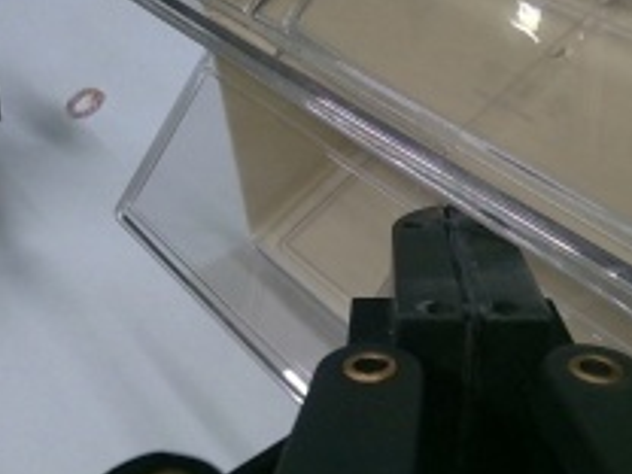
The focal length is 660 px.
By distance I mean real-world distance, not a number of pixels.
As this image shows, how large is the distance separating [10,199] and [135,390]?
0.593ft

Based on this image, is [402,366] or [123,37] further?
[123,37]

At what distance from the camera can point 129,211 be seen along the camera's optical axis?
288mm

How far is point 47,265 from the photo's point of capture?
403 millimetres

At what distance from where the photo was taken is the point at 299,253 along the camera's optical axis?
348 mm

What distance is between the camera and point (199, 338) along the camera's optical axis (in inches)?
13.53

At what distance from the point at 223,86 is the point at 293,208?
3.53 inches

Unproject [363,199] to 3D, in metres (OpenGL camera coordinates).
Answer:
(0.026, 0.021, -0.356)

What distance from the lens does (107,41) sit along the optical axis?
511 millimetres

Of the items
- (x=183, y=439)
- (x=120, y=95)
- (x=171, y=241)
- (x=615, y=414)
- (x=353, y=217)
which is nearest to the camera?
(x=615, y=414)

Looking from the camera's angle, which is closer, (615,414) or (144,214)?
(615,414)

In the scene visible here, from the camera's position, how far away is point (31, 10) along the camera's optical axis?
0.569m

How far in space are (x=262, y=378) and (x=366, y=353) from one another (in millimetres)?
254

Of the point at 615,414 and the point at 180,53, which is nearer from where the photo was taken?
the point at 615,414

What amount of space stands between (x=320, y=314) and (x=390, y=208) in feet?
0.222

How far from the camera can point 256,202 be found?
1.156ft

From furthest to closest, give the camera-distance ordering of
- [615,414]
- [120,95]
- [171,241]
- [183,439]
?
[120,95] → [183,439] → [171,241] → [615,414]

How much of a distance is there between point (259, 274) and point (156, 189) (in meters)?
0.081

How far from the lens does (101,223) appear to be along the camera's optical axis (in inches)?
16.06

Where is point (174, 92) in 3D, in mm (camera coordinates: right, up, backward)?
(-95, 98, -455)

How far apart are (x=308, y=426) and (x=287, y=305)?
0.904 ft

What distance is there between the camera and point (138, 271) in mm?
379

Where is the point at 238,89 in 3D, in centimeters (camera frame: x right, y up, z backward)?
(-3.5, 6.8, -30.4)
